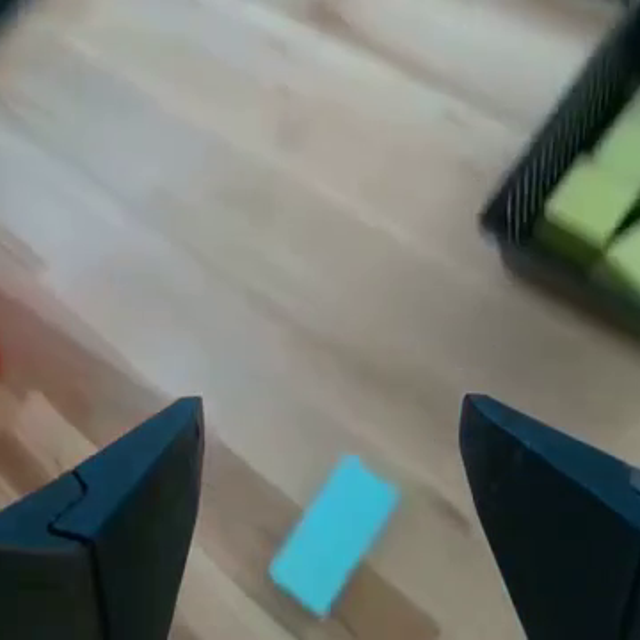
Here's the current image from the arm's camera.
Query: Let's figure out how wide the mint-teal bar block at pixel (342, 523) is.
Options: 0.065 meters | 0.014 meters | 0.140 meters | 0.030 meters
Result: 0.030 meters
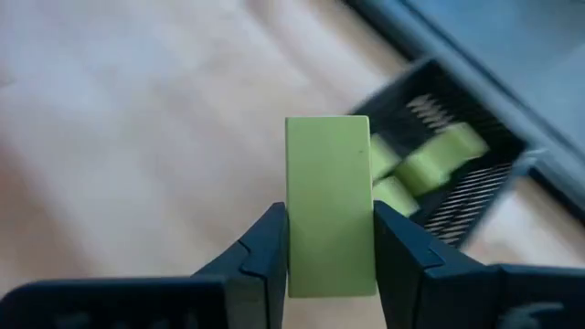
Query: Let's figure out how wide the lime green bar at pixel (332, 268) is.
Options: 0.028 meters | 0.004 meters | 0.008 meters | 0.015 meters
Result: 0.028 meters
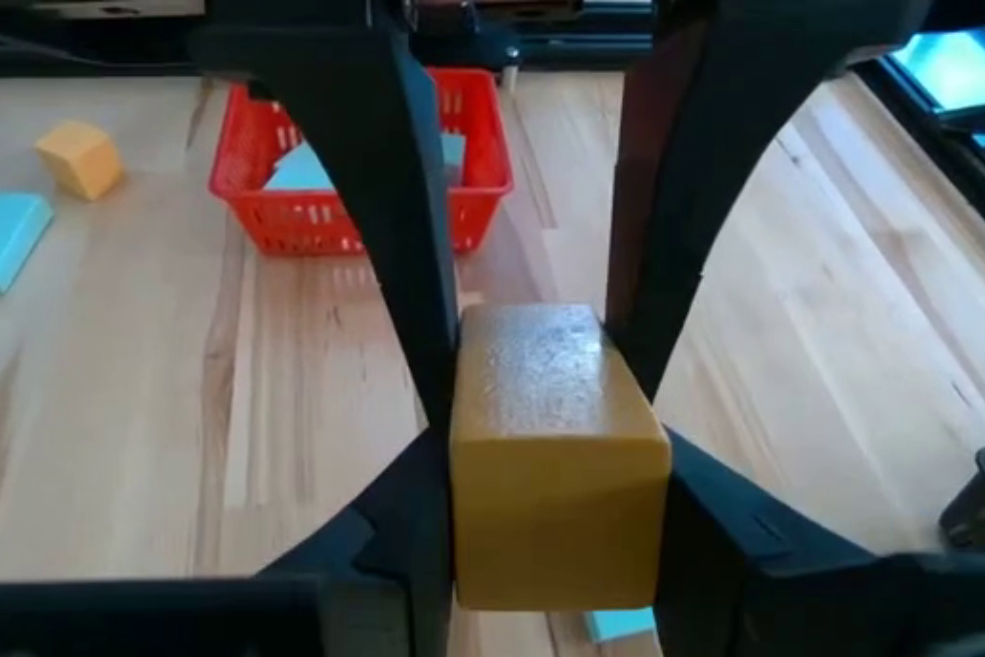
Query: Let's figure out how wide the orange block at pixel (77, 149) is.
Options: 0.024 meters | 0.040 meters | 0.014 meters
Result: 0.040 meters
